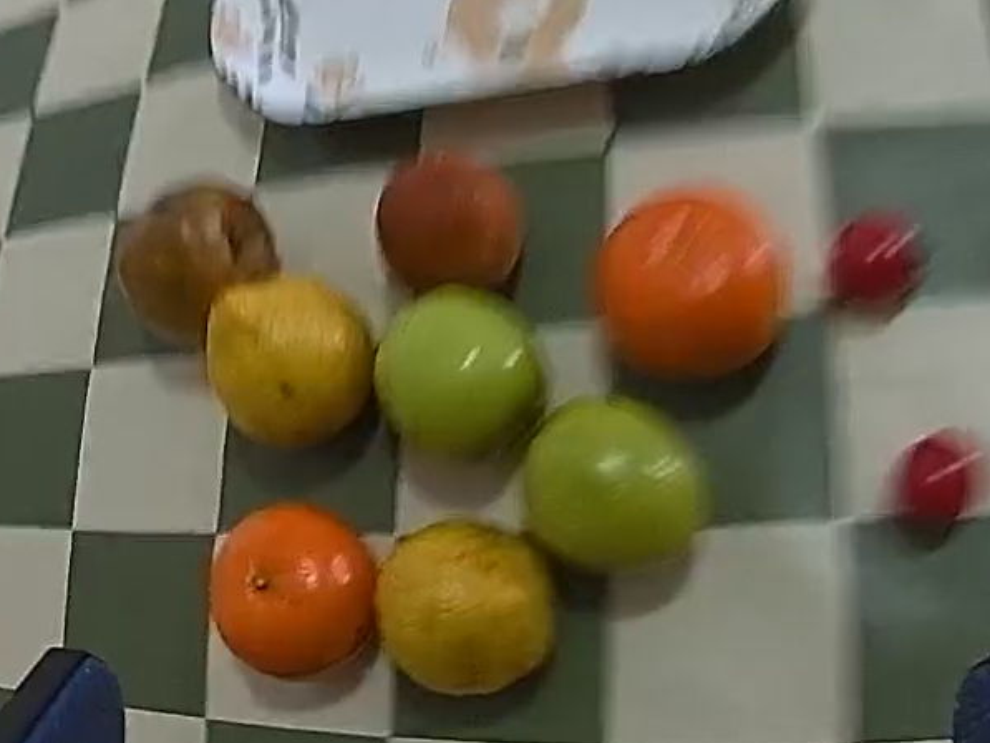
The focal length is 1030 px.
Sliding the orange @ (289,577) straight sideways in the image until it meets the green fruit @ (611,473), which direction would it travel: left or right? Right
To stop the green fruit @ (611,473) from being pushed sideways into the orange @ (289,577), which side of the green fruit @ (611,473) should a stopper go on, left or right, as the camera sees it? Left
